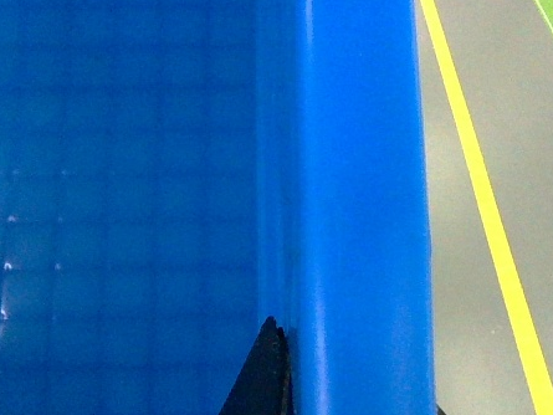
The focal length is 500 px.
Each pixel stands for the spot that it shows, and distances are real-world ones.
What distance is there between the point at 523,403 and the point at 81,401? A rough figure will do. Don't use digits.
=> One hundred twenty-one centimetres.
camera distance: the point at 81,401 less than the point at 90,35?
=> Yes.
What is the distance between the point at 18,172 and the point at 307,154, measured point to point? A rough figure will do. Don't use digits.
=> Nineteen centimetres.
